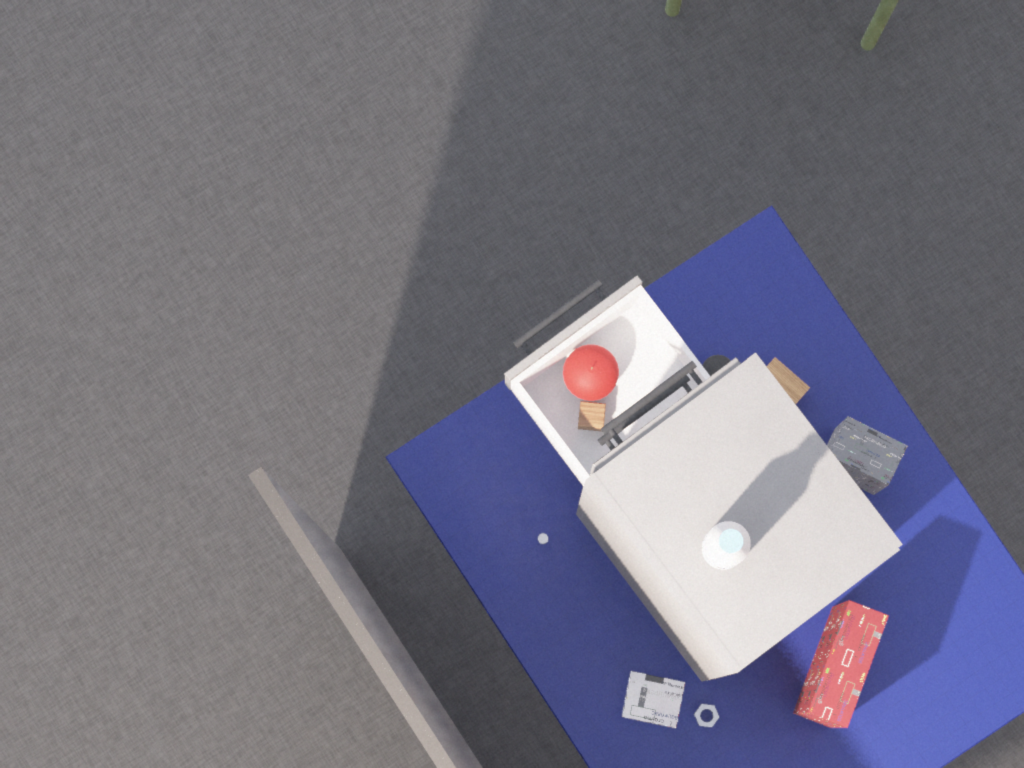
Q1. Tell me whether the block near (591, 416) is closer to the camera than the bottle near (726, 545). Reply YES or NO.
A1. NO.

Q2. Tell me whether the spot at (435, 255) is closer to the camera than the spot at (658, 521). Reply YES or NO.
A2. NO.

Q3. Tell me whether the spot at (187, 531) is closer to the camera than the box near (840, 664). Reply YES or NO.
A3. NO.

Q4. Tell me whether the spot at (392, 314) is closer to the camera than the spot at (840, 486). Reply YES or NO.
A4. NO.

